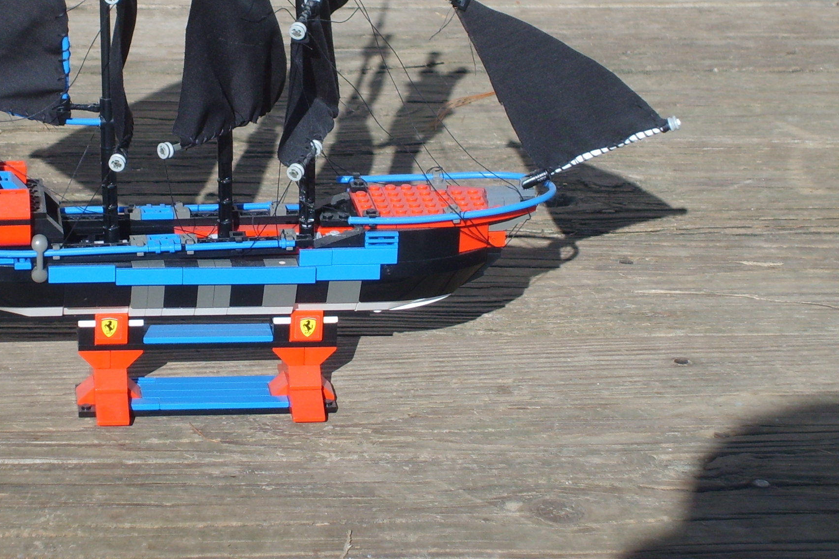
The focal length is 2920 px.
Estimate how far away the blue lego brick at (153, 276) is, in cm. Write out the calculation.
Endpoints: (115, 276), (182, 276)
True span ~ 3.2 cm
Span in the image = 182 - 115 = 67 px
Depth = focal length * true span / span in the image = 2920 * 3.2 / 67 = 139.5 cm
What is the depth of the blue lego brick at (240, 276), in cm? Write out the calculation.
Endpoints: (181, 275), (316, 275)
True span ~ 6.5 cm
Span in the image = 316 - 181 = 135 px
Depth = focal length * true span / span in the image = 2920 * 6.5 / 135 = 140.6 cm
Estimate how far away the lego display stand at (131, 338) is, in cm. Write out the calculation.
Endpoints: (78, 350), (337, 348)
True span ~ 12.9 cm
Span in the image = sqrt((337 - 78)**2 + (350 - 348)**2) = 259 px
Depth = focal length * true span / span in the image = 2920 * 12.9 / 259 = 145.4 cm
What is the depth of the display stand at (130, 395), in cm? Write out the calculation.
Endpoints: (78, 350), (337, 347)
True span ~ 12.9 cm
Span in the image = sqrt((337 - 78)**2 + (350 - 347)**2) = 259 px
Depth = focal length * true span / span in the image = 2920 * 12.9 / 259 = 145.4 cm
